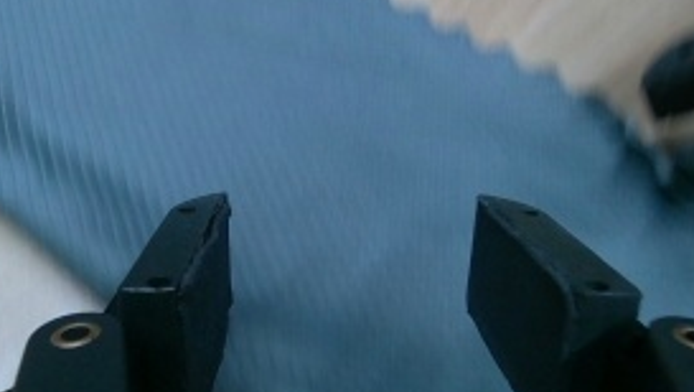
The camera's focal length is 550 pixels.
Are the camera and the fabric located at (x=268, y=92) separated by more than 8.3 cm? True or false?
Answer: true
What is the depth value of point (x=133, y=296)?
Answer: 6.6 cm
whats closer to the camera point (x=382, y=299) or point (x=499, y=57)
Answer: point (x=382, y=299)
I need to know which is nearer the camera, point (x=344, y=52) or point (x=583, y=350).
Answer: point (x=583, y=350)
